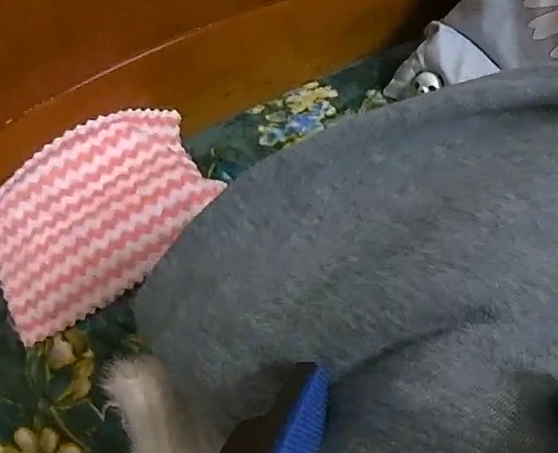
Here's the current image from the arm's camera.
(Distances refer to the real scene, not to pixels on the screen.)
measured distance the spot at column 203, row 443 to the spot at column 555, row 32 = 0.451 m
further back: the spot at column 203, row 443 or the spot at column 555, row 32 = the spot at column 555, row 32
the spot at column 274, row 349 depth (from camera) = 0.128 m
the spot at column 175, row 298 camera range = 0.144 m
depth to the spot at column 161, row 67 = 0.371 m
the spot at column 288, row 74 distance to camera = 0.463 m
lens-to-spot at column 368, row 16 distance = 0.461 m
